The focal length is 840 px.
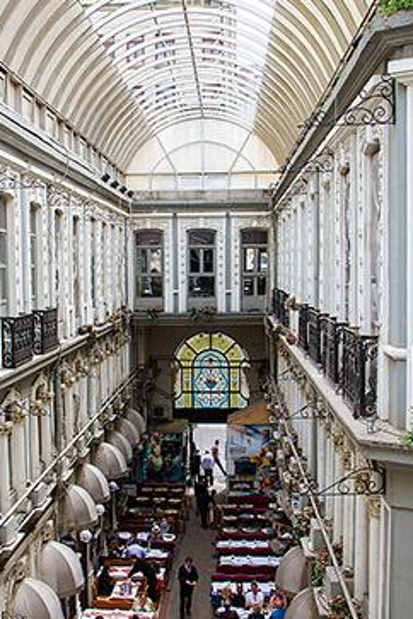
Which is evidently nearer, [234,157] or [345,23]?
[345,23]

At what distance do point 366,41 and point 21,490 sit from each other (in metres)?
10.4

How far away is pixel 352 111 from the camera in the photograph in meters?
10.6

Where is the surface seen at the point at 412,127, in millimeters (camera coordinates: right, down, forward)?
(2160, -1919, 9117)

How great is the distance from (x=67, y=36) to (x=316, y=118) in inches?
259

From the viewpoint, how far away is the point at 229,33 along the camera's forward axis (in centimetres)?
2305

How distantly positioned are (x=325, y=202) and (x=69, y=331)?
762 cm

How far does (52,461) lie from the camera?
1852 cm

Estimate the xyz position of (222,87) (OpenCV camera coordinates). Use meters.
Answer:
(0.54, -7.56, 29.22)

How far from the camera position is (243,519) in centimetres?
2636

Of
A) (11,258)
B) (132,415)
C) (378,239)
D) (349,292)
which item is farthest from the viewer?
(132,415)

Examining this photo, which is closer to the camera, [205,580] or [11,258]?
[11,258]

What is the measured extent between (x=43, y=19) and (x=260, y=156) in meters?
18.3

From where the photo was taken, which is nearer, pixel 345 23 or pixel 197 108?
pixel 345 23

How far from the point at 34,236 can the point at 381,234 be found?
9.76 meters

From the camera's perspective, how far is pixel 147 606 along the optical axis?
20335 millimetres

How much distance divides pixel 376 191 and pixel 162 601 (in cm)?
1523

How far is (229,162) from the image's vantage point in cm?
3485

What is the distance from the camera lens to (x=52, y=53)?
18550 millimetres

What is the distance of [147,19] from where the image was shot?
21315mm

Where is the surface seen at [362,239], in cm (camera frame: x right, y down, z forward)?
(205, -92, 1131)

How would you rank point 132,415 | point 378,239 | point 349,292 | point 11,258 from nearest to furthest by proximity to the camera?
point 378,239, point 349,292, point 11,258, point 132,415

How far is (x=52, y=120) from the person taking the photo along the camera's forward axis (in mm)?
19902
